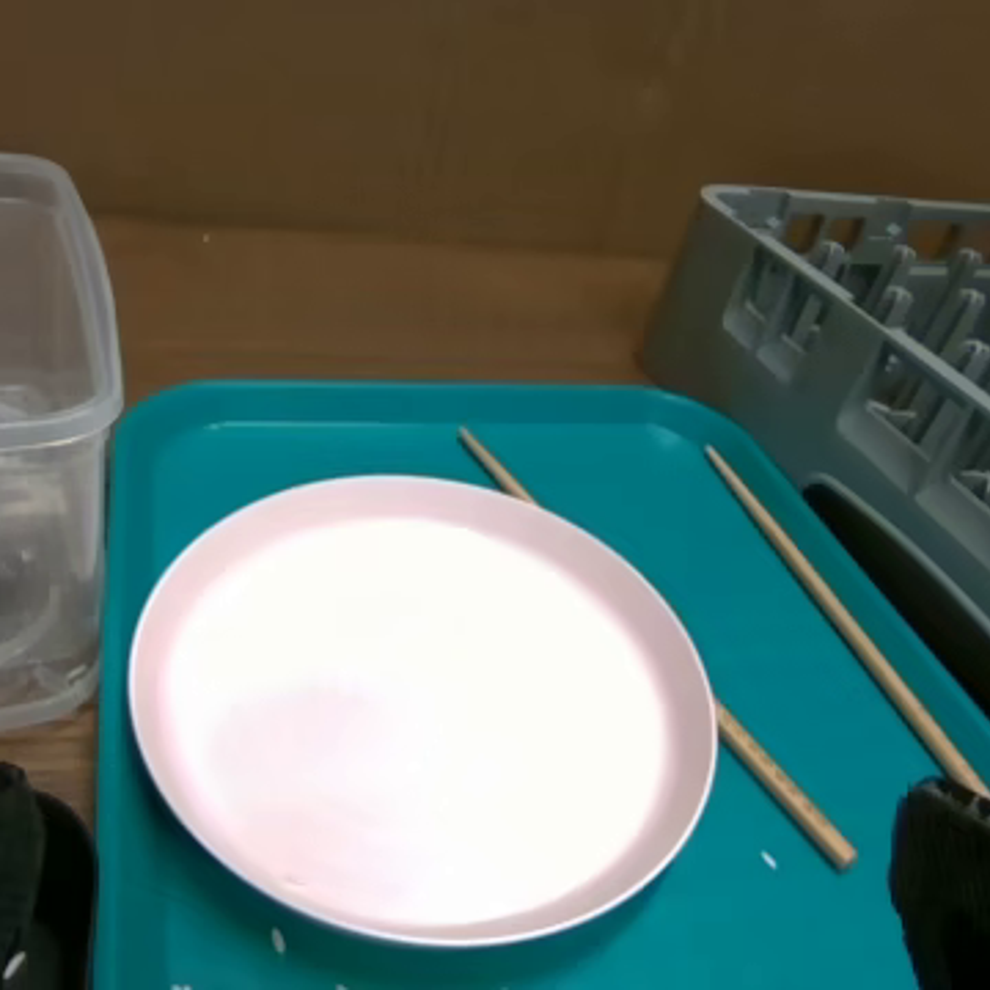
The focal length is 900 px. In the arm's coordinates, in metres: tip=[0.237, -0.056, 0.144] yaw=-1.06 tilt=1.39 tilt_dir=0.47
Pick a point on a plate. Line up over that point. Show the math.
Plate: pixel (427, 727)
Going straight down, the gripper lands: below the picture
Error right in the picture ~ 0.017 m
Error up in the picture ~ 0.128 m
Picture right, in the arm's axes = (cos(yaw), sin(yaw)) = (cos(-1.06), sin(-1.06)) = (0.489, -0.872)
Picture up, in the arm's axes = (-sin(yaw), cos(yaw)) = (0.872, 0.489)
Move = error right * picture right + error up * picture up = 0.017 * (0.489, -0.872) + 0.128 * (0.872, 0.489) = (0.120, 0.048) m
Target = tip + move = (0.237, -0.056) + (0.120, 0.048) = (0.357, -0.008) m
Length of the move = sqrt(0.120**2 + 0.048**2) = 0.129 m
Lined up already (within 0.02 m)? 0.129 >= 0.02, so no
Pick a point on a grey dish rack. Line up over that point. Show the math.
Grey dish rack: pixel (892, 356)
Going straight down, the gripper lands: below the picture
Error right in the picture ~ 0.193 m
Error up in the picture ~ 0.279 m
Picture right, in the arm's axes = (cos(yaw), sin(yaw)) = (cos(-1.06), sin(-1.06)) = (0.489, -0.872)
Picture up, in the arm's axes = (-sin(yaw), cos(yaw)) = (0.872, 0.489)
Move = error right * picture right + error up * picture up = 0.193 * (0.489, -0.872) + 0.279 * (0.872, 0.489) = (0.338, -0.032) m
Target = tip + move = (0.237, -0.056) + (0.338, -0.032) = (0.575, -0.088) m
Length of the move = sqrt(0.338**2 + (-0.032)**2) = 0.340 m
Lined up already (within 0.02 m)? 0.340 >= 0.02, so no
